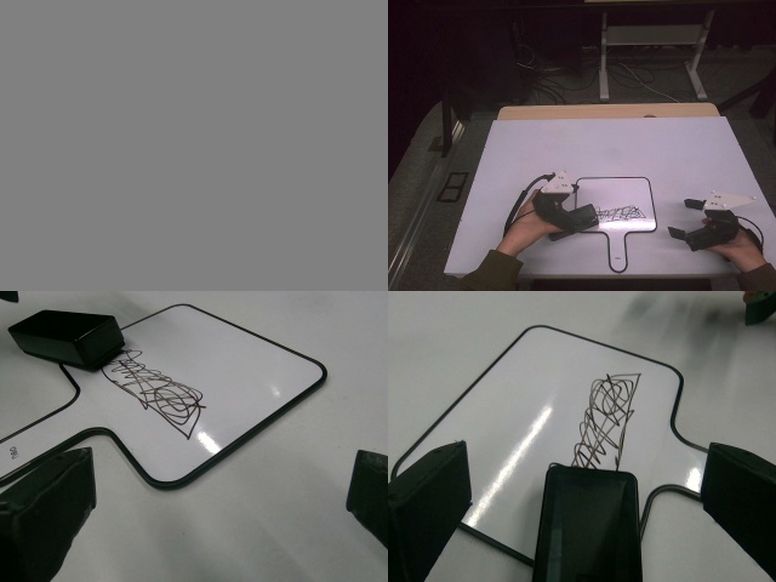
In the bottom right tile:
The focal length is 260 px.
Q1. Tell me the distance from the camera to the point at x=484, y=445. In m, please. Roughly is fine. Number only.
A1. 0.19

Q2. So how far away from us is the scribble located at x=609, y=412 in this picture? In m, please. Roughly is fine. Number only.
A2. 0.21

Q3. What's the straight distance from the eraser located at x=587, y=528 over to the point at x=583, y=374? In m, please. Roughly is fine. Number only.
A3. 0.15

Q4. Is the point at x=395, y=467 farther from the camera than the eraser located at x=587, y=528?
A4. Yes.

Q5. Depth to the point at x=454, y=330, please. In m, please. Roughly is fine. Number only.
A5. 0.26

